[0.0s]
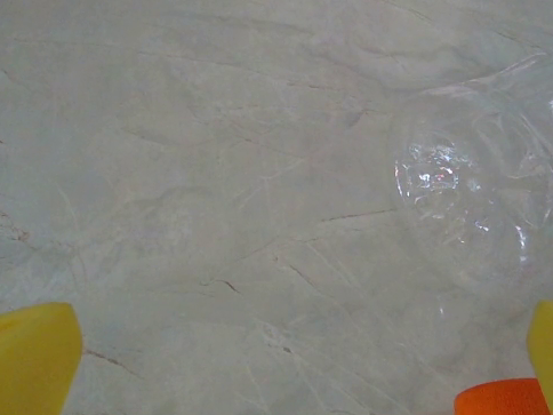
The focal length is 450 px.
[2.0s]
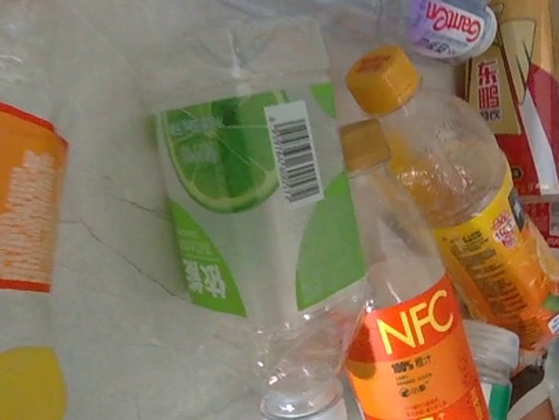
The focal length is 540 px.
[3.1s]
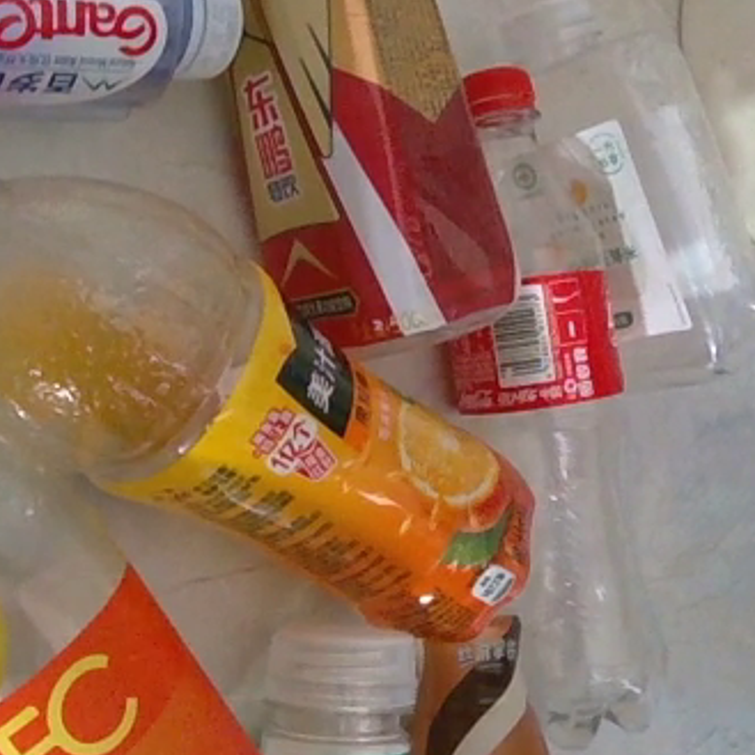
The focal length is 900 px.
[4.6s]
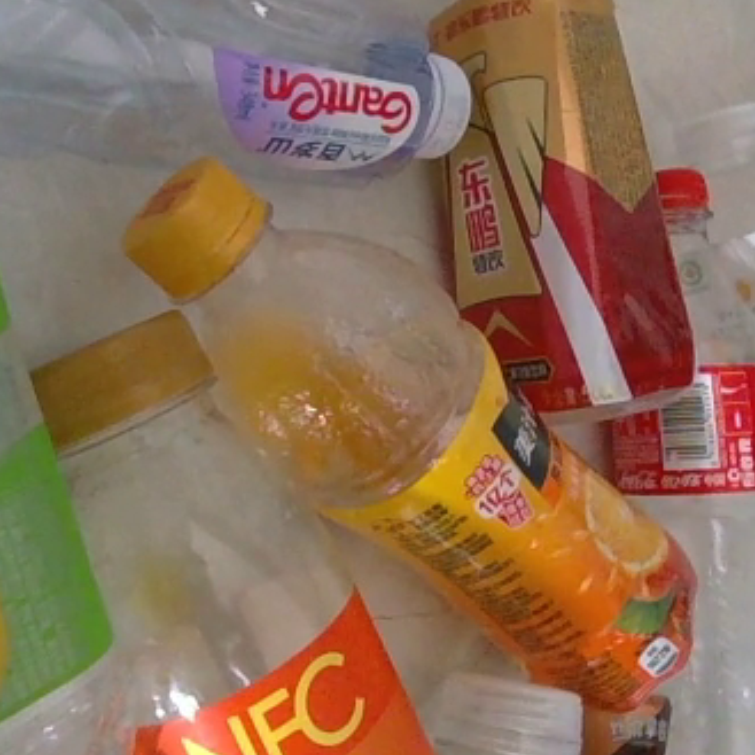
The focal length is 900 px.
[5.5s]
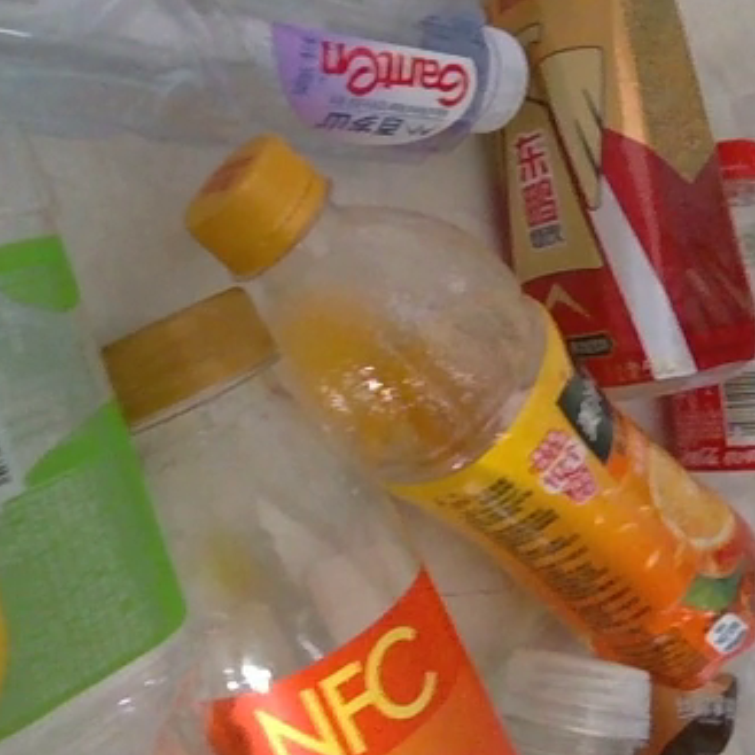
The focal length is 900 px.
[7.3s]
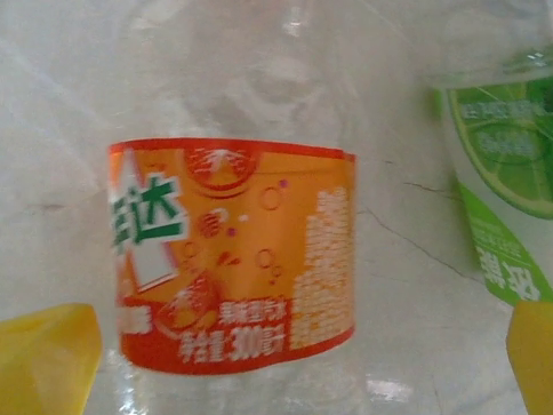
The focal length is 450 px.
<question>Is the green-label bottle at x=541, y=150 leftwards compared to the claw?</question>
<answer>no</answer>
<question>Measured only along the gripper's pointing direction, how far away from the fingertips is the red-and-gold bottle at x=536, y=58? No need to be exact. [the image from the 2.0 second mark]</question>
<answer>24 centimetres</answer>
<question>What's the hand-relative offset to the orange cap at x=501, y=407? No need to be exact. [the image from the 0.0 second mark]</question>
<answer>right 5 centimetres, down 4 centimetres, forward 1 centimetre</answer>
